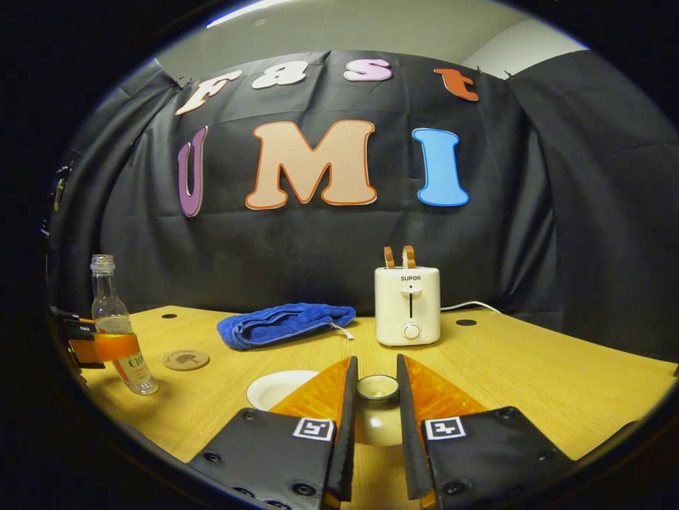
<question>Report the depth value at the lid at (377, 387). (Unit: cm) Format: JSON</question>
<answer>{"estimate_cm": 10.9}</answer>
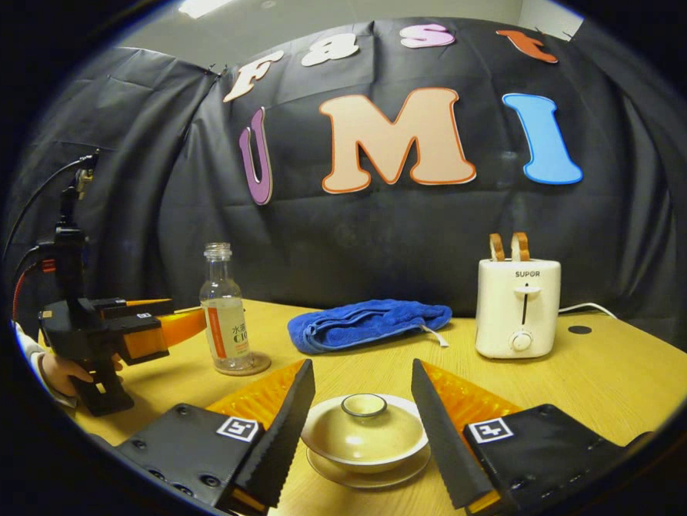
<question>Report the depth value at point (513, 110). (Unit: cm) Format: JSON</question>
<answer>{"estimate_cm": 41.9}</answer>
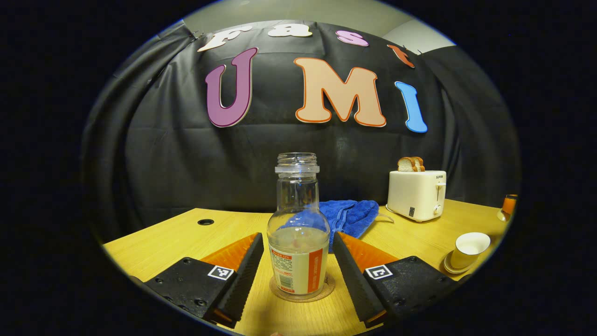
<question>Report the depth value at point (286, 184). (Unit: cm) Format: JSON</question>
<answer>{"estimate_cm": 12.1}</answer>
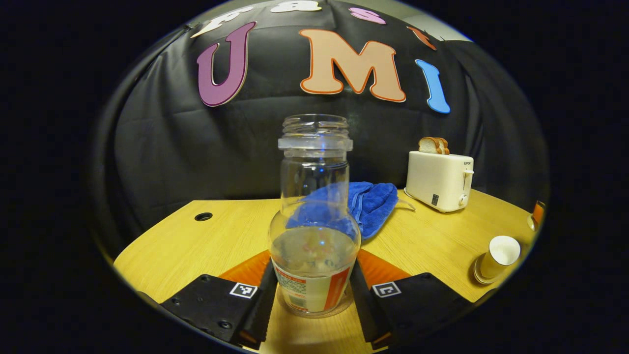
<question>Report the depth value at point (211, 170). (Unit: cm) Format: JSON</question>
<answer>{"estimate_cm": 41.7}</answer>
